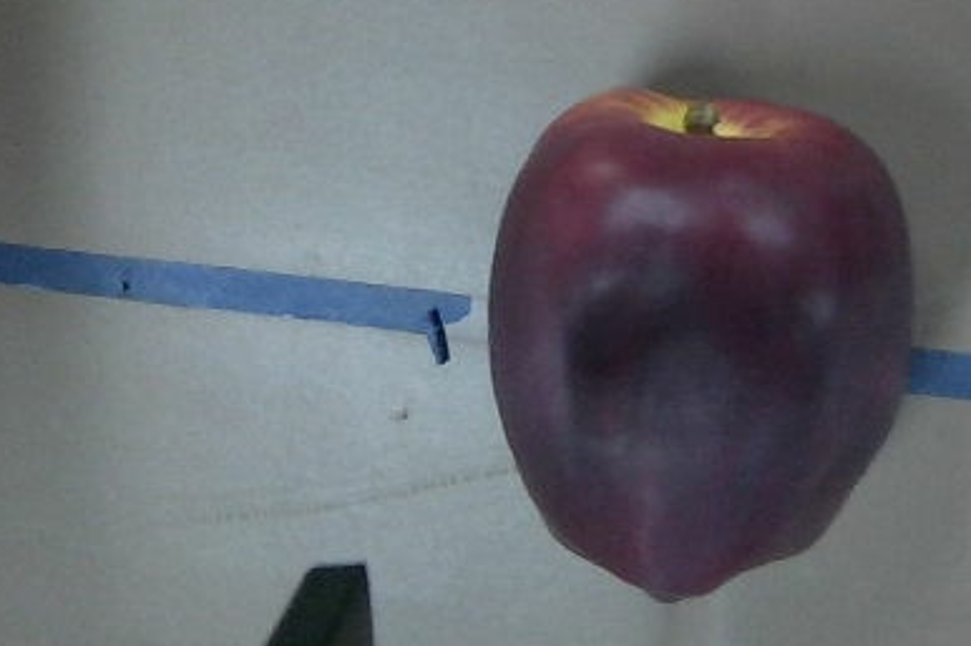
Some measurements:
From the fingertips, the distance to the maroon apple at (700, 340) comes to 39 millimetres.
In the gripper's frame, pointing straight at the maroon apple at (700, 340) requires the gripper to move up.
